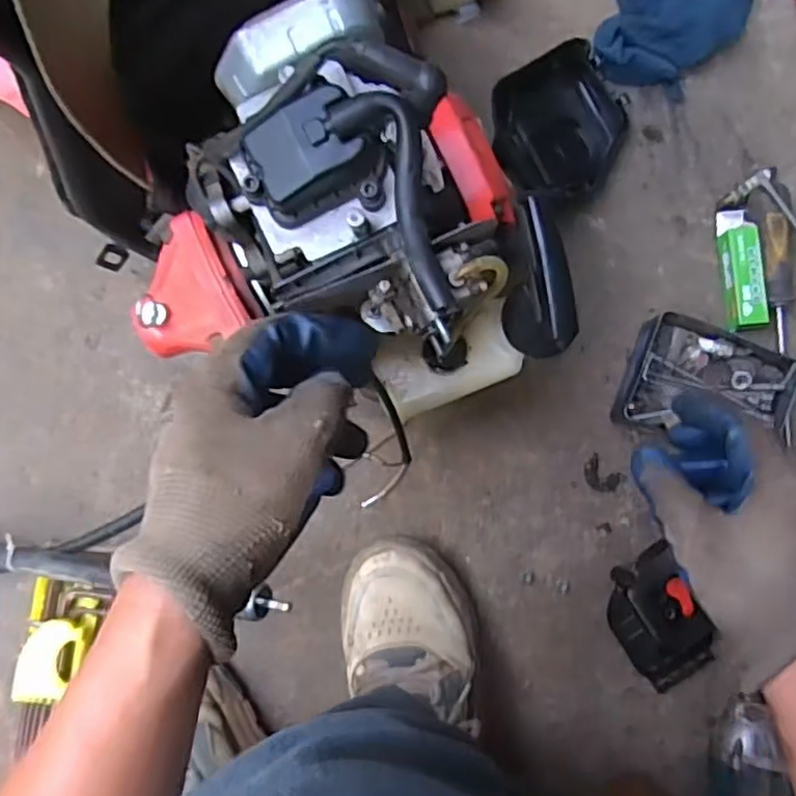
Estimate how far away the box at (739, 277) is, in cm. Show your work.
Edges: (734, 209), (748, 329)
Physical size ~ 10.6 cm
Size in pixels = sqrt((748 - 734)**2 + (329 - 209)**2) = 121 px
Focal length ~ 690 px
Distance from the camera = focal length * physical size / size in pixels = 690 * 10.6 / 121 = 60.4 cm
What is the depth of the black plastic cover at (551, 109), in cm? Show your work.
Edges: (523, 66), (593, 193)
Physical size ~ 12.5 cm
Size in pixels = sqrt((593 - 523)**2 + (193 - 66)**2) = 145 px
Distance from the camera = focal length * physical size / size in pixels = 690 * 12.5 / 145 = 59.5 cm
